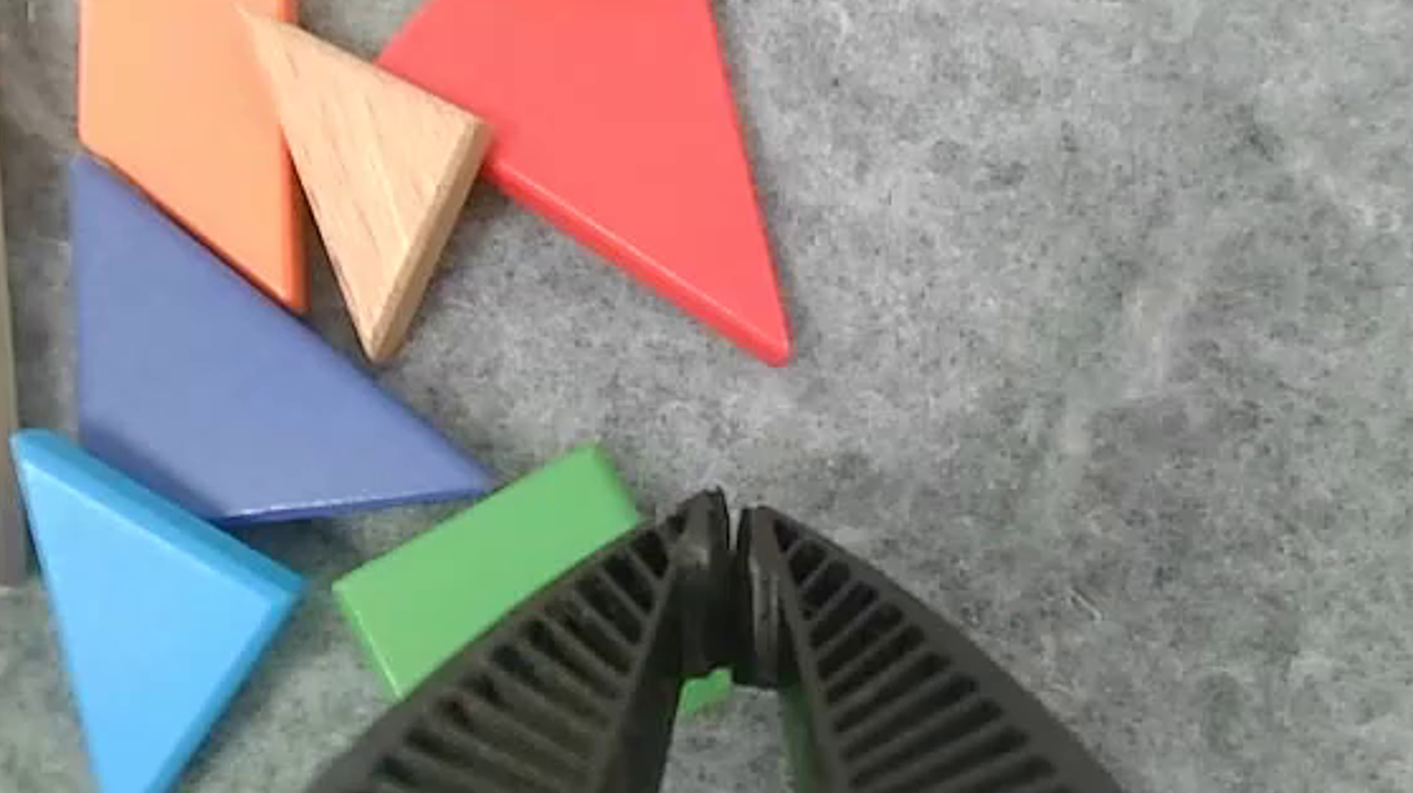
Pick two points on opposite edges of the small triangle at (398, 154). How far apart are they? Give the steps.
Physical span: about 2.4 cm
Edges: (305, 189), (482, 123)
Span in pixels = sqrt((482 - 305)^2 + (189 - 123)^2) = 189 px
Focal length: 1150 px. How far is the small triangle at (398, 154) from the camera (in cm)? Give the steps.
Depth = focal length * physical span / span in pixels = 1150 * 2.4 / 189 = 14.6 cm
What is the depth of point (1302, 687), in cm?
15.4
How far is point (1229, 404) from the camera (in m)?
0.16
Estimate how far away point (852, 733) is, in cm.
9.3
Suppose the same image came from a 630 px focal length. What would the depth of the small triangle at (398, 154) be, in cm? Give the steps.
Depth = focal length * physical span / span in pixels = 630 * 2.4 / 189 = 8.0 cm
